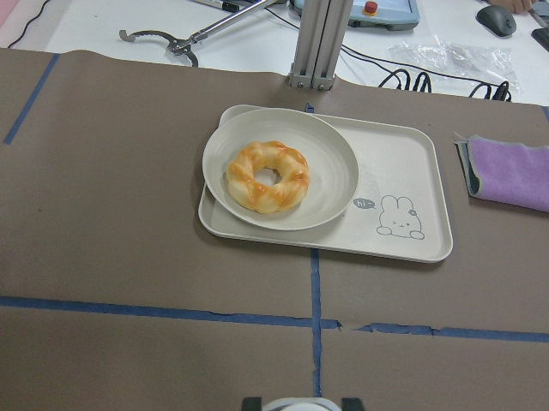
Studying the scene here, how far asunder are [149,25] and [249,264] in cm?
66.6

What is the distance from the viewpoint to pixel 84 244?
0.439m

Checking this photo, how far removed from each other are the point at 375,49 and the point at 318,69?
374 millimetres

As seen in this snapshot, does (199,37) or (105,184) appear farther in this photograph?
(199,37)

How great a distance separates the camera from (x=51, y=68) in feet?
1.948

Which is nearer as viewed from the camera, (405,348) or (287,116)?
(405,348)

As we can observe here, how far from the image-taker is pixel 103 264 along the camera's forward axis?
1.404 feet

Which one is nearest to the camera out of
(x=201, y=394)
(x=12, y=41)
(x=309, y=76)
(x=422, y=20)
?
(x=201, y=394)

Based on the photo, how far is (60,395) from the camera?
354 mm

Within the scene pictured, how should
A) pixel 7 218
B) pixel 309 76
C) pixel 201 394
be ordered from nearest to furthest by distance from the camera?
pixel 201 394
pixel 7 218
pixel 309 76

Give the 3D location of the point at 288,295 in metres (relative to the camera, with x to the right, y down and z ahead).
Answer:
(0.015, 0.095, 0.430)

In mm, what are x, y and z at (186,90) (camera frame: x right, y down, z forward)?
(-132, -176, 598)

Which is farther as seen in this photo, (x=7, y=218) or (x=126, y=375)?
(x=7, y=218)

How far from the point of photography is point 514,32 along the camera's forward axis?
1010mm

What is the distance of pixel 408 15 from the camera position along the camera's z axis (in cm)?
93.7

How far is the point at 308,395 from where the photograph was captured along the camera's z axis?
0.376 metres

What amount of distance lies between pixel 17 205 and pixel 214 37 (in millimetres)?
571

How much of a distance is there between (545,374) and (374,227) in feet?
0.761

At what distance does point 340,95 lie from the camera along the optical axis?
63.1 centimetres

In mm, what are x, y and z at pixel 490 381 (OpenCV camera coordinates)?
(218, 176, 401)

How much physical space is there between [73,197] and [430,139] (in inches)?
19.07

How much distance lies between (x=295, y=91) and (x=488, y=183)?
0.308 metres

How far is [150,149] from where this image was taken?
525 millimetres
